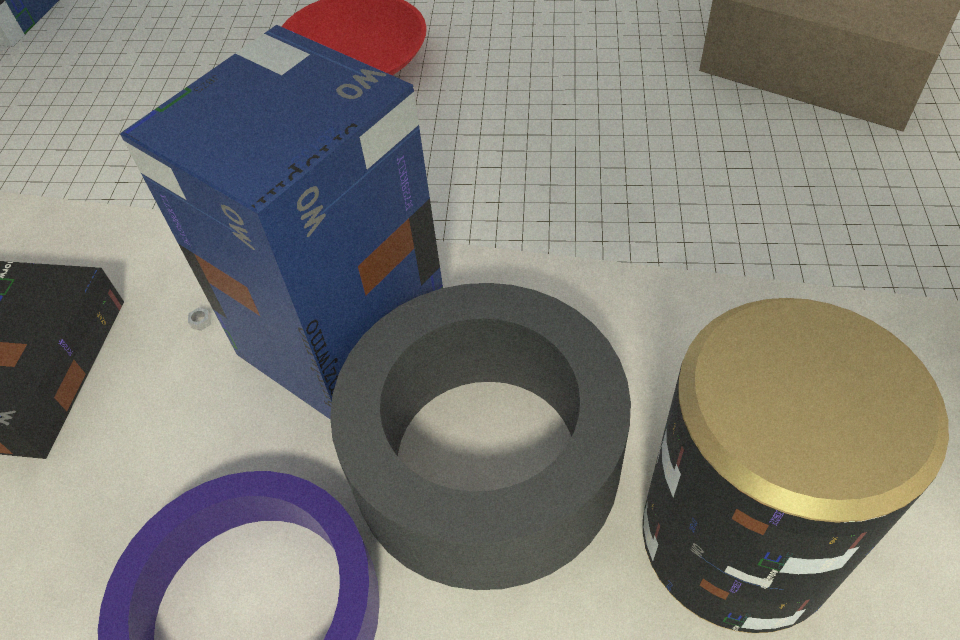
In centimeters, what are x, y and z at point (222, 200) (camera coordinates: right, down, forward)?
(-8.3, -3.8, 25.9)

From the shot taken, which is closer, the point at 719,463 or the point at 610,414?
the point at 719,463

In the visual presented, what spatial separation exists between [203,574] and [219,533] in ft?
0.06

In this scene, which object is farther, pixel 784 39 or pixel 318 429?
pixel 784 39

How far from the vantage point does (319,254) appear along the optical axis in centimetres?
28.4

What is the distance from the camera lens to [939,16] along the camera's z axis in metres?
0.43

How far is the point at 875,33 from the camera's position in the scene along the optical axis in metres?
0.42

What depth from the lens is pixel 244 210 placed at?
25.3 centimetres

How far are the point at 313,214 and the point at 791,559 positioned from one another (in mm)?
184

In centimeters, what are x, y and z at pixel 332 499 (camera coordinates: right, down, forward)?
(-5.7, 6.9, 31.0)

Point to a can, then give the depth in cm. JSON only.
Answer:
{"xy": [786, 460], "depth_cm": 21.6}

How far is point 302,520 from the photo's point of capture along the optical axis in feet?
1.06

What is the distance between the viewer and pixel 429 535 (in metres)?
0.27

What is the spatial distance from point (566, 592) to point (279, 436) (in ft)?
0.46

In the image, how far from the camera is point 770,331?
9.50 inches

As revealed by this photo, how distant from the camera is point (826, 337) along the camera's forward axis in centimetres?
23.9

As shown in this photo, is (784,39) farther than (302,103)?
Yes

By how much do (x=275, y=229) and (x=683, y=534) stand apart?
165mm
